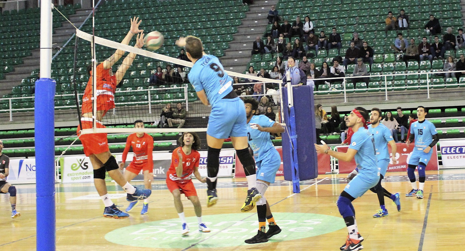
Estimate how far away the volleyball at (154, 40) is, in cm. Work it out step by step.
Edges: (154, 30), (154, 50)
Actual size ≈ 27.3 cm
Apparent size = 50 - 30 = 20 px
Focal length ≈ 480 px
Distance = focal length * actual size / apparent size = 480 * 27.3 / 20 = 655.2 cm
